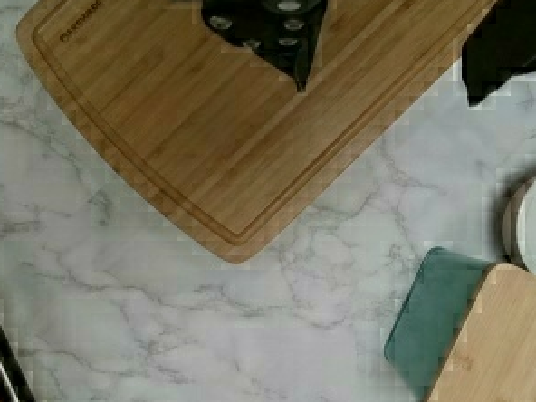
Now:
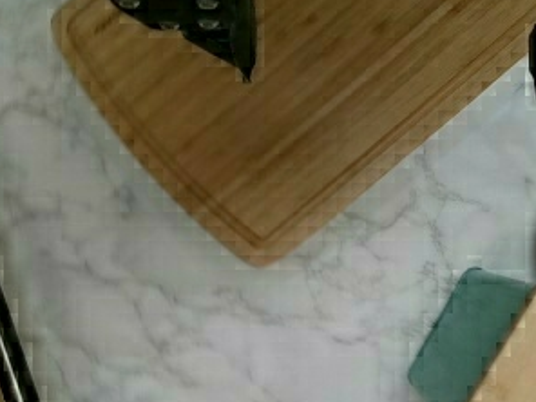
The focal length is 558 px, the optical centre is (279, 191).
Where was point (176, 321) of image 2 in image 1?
[160, 319]
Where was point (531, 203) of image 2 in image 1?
[484, 184]
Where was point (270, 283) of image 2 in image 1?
[248, 276]
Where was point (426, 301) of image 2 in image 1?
[395, 282]
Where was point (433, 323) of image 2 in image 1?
[403, 301]
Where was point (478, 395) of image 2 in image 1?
[449, 366]
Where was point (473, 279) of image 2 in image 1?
[436, 258]
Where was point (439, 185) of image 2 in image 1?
[400, 173]
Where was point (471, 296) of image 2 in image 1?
[435, 274]
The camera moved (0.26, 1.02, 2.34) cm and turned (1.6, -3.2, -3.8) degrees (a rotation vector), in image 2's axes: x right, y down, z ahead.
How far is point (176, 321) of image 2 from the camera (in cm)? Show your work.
Match in image 1: (160, 319)
Lens distortion: small
Without the rotation = (160, 319) rotated by (-1.6, 3.2, 3.8) degrees = (183, 327)
Parallax in x = 183 - 176 = 7 px, too small to triangulate
Depth by eye ≈ 48.5 cm
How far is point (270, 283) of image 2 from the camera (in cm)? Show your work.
Match in image 1: (248, 276)
Lens distortion: small
Without the rotation = (248, 276) rotated by (-1.6, 3.2, 3.8) degrees = (273, 291)
Parallax in y = 291 - 283 = 8 px, too small to triangulate
Depth by eye ≈ 48.0 cm
